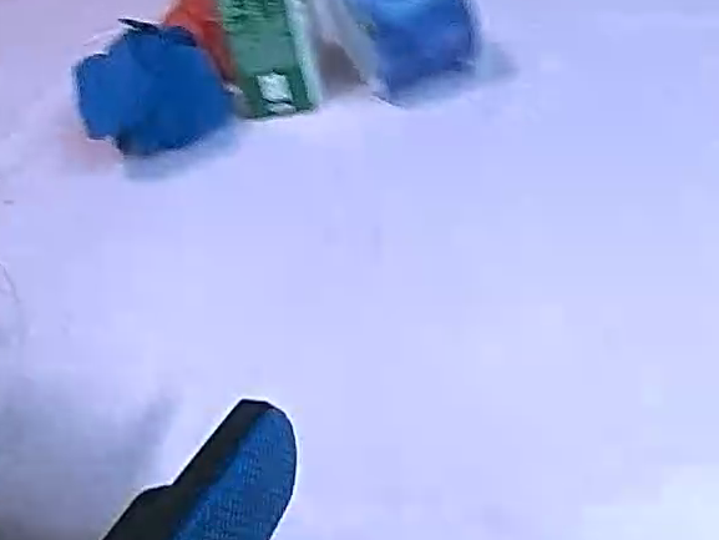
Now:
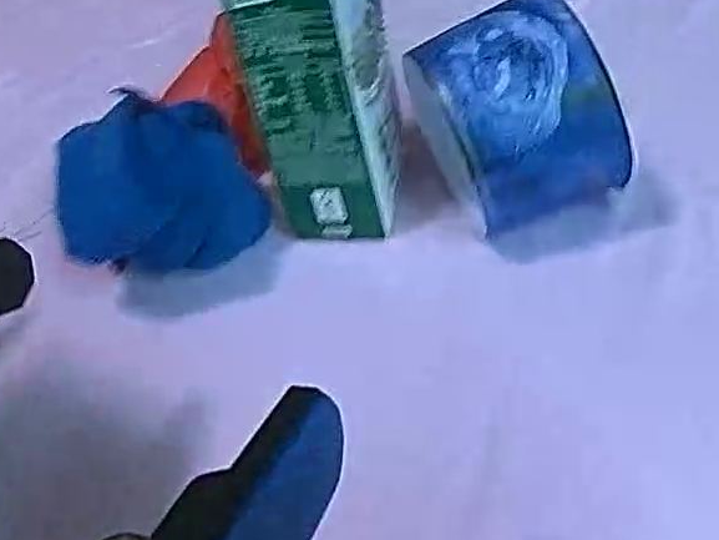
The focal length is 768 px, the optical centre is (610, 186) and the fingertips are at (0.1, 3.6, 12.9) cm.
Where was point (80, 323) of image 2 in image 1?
[93, 196]
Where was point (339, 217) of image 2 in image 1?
[282, 96]
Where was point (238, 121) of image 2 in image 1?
[206, 37]
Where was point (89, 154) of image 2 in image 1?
[103, 67]
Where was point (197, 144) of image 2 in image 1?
[178, 55]
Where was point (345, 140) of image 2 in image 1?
[284, 35]
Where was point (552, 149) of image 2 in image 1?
[423, 22]
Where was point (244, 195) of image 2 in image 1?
[212, 90]
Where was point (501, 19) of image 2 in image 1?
out of view
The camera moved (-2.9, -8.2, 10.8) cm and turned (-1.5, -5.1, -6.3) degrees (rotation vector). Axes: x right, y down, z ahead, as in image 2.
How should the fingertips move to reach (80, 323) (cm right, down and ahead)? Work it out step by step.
In image 1: (93, 196)
Lens distortion: too large to triangulate
Estimated depth ≈ 23.1 cm
Right of the camera ≈ -19.6 cm
Down from the camera ≈ 5.1 cm
Offset = (right, down, depth) − fingertips = (-19.6, 5.1, 23.1) − (0.1, 3.6, 12.9) = (-19.7, 1.5, 10.2) cm
Would closing now pinch that exact spot? no
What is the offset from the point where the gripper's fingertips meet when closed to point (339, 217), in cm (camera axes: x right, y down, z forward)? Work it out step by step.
In image 1: (282, 96)
Lens distortion: too large to triangulate
Estimated depth ≈ 26.3 cm
Right of the camera ≈ -9.7 cm
Down from the camera ≈ 1.1 cm
Offset = (right, down, depth) − fingertips = (-9.7, 1.1, 26.3) − (0.1, 3.6, 12.9) = (-9.8, -2.5, 13.4) cm
Would closing now pinch that exact spot? no
